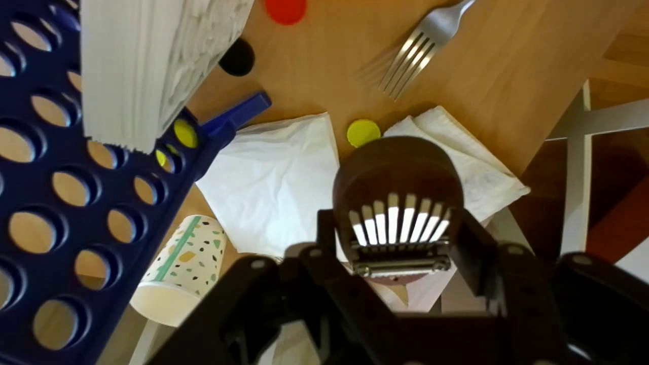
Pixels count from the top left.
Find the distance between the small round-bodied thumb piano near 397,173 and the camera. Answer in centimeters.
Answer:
13.5 cm from the camera.
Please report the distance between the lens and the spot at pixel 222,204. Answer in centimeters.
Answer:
It's 43.8 cm away.
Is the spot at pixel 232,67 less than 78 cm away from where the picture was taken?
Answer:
yes
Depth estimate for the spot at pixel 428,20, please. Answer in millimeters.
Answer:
276 mm.
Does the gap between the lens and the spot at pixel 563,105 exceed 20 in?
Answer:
no
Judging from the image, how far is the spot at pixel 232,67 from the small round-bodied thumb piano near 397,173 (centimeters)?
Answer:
I'd say 22.9 cm.
